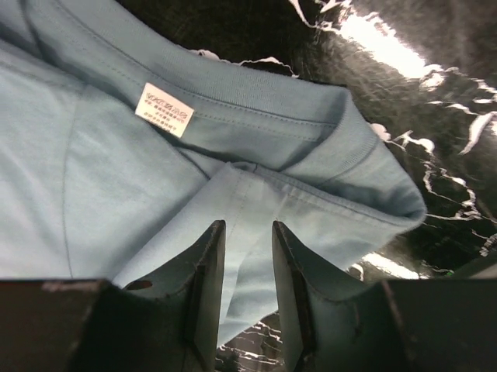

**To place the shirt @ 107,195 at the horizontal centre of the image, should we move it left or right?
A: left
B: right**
B

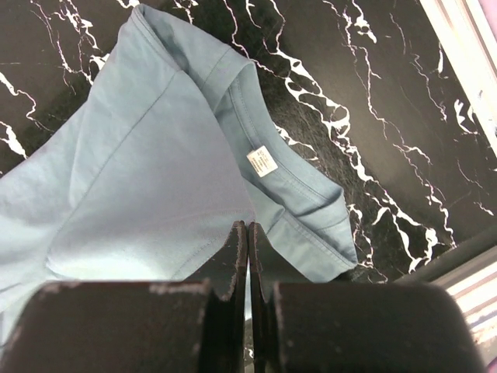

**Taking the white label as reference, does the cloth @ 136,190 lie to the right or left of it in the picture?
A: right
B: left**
B

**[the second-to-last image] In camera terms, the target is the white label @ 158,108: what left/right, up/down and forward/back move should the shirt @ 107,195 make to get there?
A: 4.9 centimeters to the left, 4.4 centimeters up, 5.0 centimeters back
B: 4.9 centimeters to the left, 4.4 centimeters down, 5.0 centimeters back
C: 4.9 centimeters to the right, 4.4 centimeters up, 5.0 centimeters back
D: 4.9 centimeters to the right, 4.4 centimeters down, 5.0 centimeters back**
C

